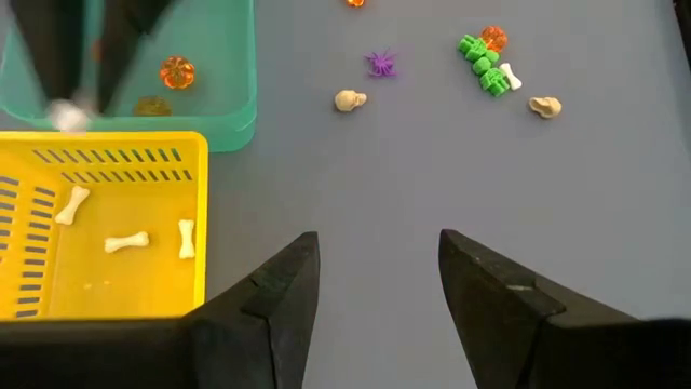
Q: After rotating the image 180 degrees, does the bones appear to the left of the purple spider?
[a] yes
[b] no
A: b
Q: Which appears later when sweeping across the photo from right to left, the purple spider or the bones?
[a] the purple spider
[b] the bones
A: b
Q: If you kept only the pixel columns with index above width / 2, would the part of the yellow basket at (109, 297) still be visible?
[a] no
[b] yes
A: a
